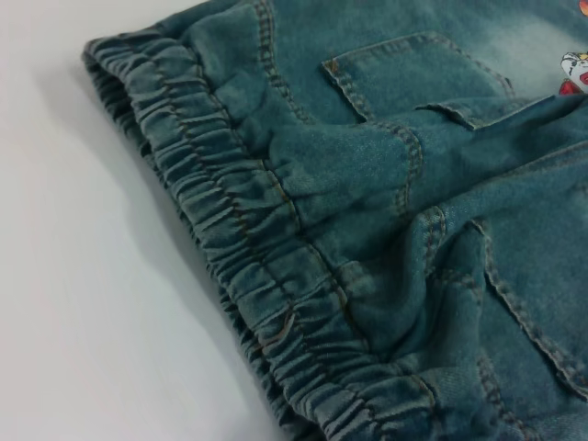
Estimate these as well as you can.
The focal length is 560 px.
pixel (84, 43) depth = 27.1 cm
the waistband near (257, 266) depth = 22.6 cm
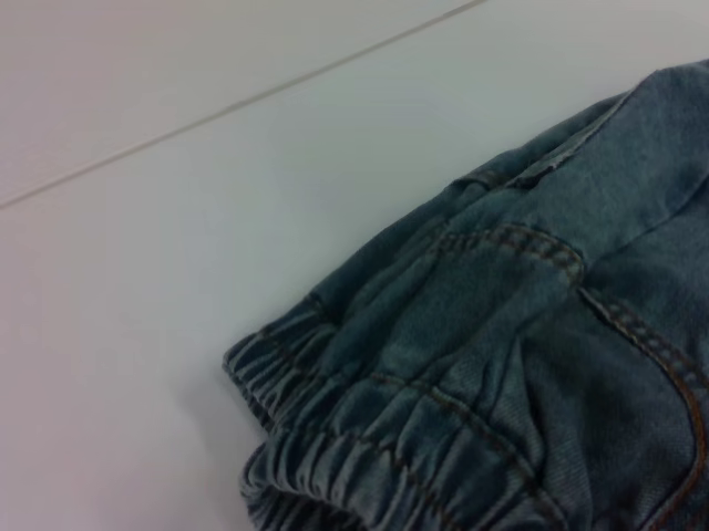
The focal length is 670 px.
pixel (523, 27) depth = 36.6 cm
pixel (95, 331) depth = 25.6 cm
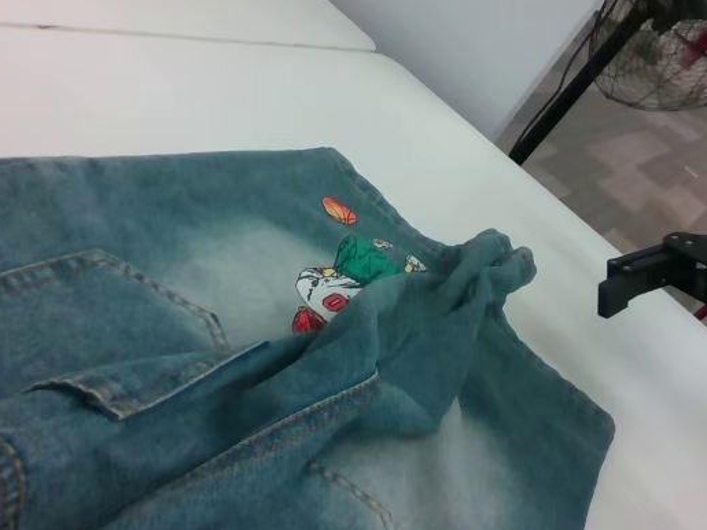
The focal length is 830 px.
the cloth near (126, 343) depth = 34.4 cm
pixel (687, 205) depth = 327.8 cm
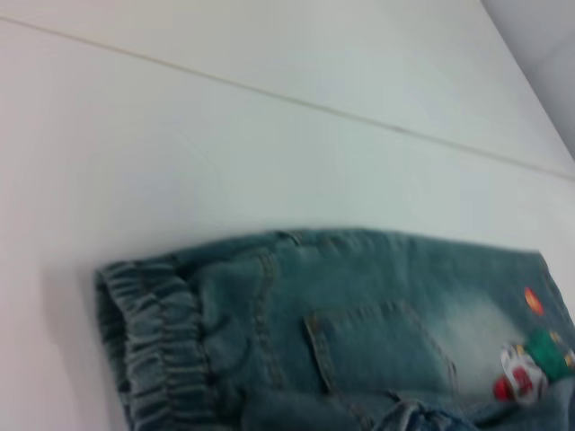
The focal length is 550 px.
the shorts near (359, 341) depth = 35.7 cm
pixel (456, 156) depth = 61.0 cm
